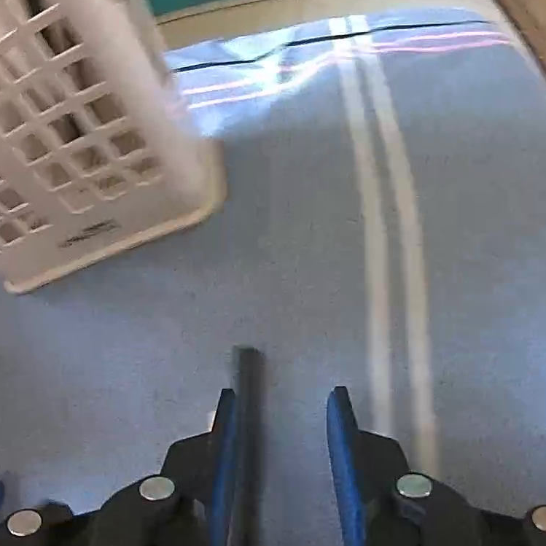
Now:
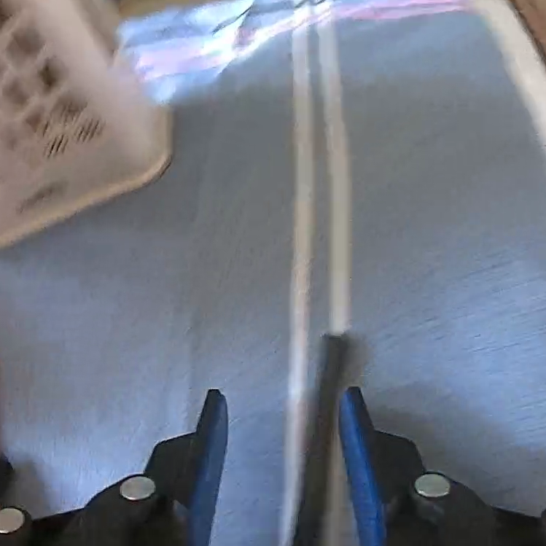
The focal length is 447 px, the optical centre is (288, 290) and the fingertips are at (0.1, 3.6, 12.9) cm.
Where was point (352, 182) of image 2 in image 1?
[421, 218]
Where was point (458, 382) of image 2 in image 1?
[526, 400]
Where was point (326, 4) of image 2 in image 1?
[366, 38]
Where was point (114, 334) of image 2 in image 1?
[176, 373]
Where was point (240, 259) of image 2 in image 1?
[312, 296]
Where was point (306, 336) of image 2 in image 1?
[385, 368]
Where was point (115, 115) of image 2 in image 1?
[171, 150]
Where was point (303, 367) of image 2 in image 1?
[384, 398]
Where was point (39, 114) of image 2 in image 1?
[92, 148]
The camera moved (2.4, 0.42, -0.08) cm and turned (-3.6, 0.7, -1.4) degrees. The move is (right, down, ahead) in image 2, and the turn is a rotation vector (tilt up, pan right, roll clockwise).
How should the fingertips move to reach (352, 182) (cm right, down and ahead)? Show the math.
Same point in image 1: (421, 218)
Lens distortion: small
With the camera's turn undone = (421, 218) rotated by (3.6, -0.7, 1.4) degrees = (419, 192)
Disparity in x = 419 − 352 = 67 px
Pixels from centre = 419 − 288 = 131 px
Depth = (focal length × move right − pixels from centre × move ahead) ÷ disparity = (447 × 2.4 − 131 × (-0.08)) ÷ 67 = (1072.8 − (-10.48)) ÷ 67 = 1083.28 ÷ 67 = 16.2 cm
Right of the camera = (x − centre x) × depth ÷ focal length = (352 − 288) × 16.2 ÷ 447 = 2.3 cm
Down from the camera = (y − centre y) × depth ÷ focal length = (182 − 290) × 16.2 ÷ 447 = -3.9 cm
Offset = (right, down, depth) − fingertips = (2.3, -3.9, 16.2) − (0.1, 3.6, 12.9) = (2.2, -7.5, 3.3) cm
Between the fingers? no
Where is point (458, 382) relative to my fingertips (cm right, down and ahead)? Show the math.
Same point in image 1: (526, 400)
Lens distortion: too large to triangulate
Depth ≈ 12.2 cm
Right of the camera ≈ 5.0 cm
Down from the camera ≈ 2.7 cm
Offset = (right, down, depth) − fingertips = (5.0, 2.7, 12.2) − (0.1, 3.6, 12.9) = (4.9, -0.9, -0.7) cm
Between the fingers? maybe
